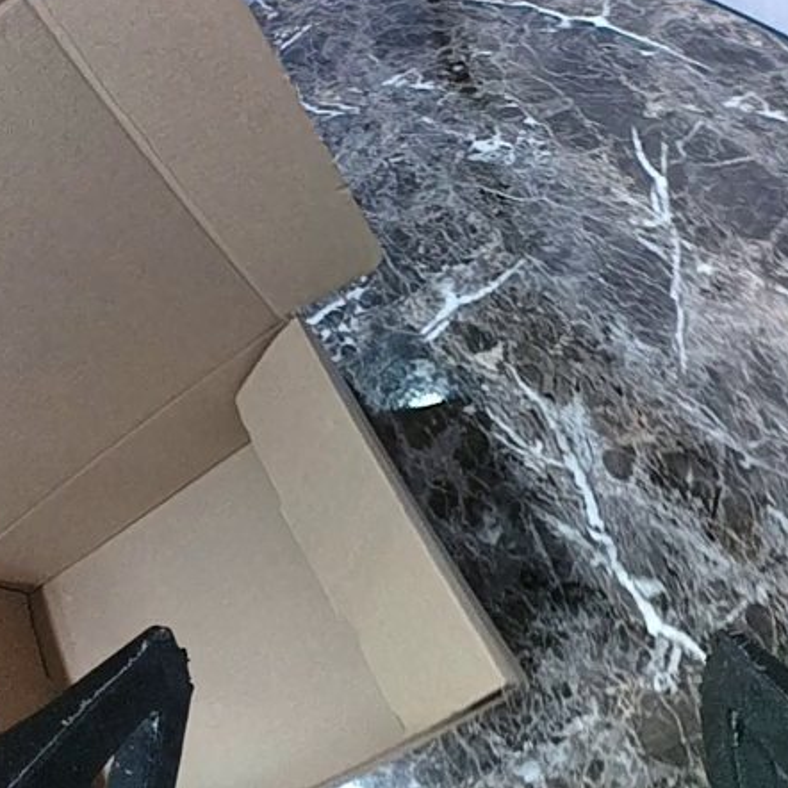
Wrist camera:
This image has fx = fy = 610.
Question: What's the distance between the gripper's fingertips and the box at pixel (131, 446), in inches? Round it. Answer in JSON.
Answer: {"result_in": 9}

